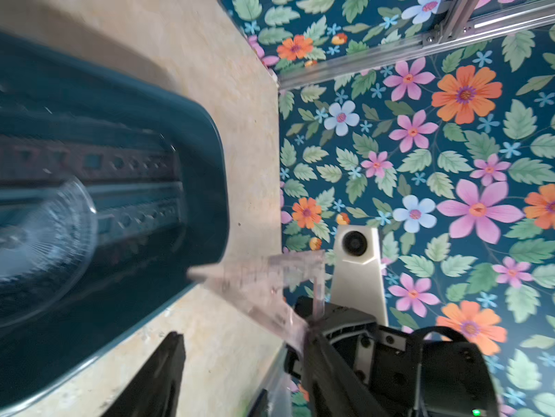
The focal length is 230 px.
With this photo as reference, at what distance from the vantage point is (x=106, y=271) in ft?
0.62

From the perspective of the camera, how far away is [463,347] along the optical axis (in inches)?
8.18

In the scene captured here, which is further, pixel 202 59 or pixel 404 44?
pixel 404 44

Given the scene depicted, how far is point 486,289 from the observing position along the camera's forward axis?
1.884 ft

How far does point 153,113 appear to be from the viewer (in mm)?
198

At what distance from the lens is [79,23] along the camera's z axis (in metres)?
0.17

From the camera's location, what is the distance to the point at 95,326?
5.62 inches

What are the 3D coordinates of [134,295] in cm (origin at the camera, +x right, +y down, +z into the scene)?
(-11.9, 6.8, 18.0)

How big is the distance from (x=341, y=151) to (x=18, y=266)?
0.66 meters

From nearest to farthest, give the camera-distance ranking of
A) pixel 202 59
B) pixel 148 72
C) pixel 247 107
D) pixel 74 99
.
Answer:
1. pixel 74 99
2. pixel 148 72
3. pixel 202 59
4. pixel 247 107

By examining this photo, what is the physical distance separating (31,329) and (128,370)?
0.12m

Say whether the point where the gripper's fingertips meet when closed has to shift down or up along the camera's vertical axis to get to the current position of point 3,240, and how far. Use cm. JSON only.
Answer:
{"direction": "up", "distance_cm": 3.1}

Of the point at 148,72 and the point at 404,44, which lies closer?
the point at 148,72

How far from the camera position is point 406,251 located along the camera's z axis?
0.62m

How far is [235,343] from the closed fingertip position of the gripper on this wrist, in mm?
385

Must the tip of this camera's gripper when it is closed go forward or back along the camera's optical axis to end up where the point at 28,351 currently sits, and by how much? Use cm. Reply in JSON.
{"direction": "forward", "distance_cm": 2.3}

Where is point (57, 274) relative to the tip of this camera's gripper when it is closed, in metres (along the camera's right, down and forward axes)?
(-0.152, -0.004, 0.059)

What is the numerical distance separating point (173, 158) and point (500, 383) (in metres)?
0.80

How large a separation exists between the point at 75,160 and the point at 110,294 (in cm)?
10.6

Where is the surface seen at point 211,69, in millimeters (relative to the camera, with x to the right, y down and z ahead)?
(-107, -207, 361)

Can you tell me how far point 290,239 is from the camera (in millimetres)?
729

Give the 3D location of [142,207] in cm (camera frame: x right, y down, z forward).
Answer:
(-14.1, 0.0, 22.6)

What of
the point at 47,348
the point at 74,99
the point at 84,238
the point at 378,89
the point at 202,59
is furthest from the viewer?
the point at 378,89

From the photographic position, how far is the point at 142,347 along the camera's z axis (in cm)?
23.2

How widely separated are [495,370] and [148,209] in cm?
77.5

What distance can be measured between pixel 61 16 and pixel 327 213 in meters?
0.63
